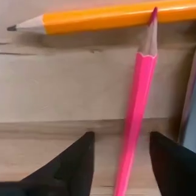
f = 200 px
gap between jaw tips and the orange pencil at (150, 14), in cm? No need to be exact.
Right now, the orange pencil at (150, 14) is 7 centimeters from the gripper tips.
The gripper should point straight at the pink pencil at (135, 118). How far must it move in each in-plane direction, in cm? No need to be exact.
To point right at the pink pencil at (135, 118), I need to shift 0 centimeters right and 2 centimeters up.
